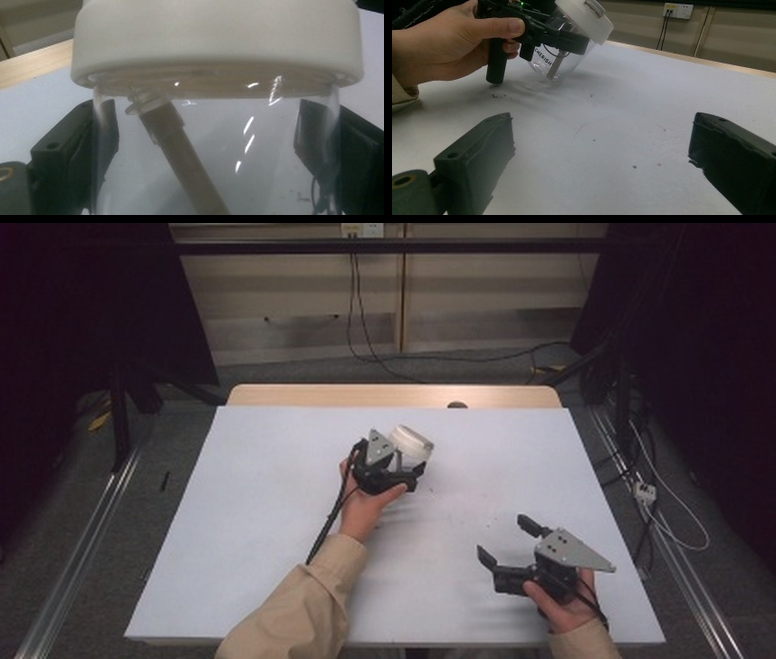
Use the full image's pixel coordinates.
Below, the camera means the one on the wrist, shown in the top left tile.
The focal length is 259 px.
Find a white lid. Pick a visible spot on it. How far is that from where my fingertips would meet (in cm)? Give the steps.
Where the fingertips would meet: pixel (203, 113), depth ≈ 11.4 cm
White lid: pixel (214, 19), depth ≈ 5.5 cm
Forward = object depth − fingertip depth = 5.5 − 11.4 = -5.9 cm
Right of the fingertips ≈ -0.2 cm
Down from the fingertips ≈ -2.4 cm
Straight-line distance = √(forward² + right² + down²) = √((-5.9)² + (-0.2)² + (-2.4)²) = 6.4 cm
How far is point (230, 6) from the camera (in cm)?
5.5
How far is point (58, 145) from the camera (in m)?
0.065
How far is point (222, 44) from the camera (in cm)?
5.4
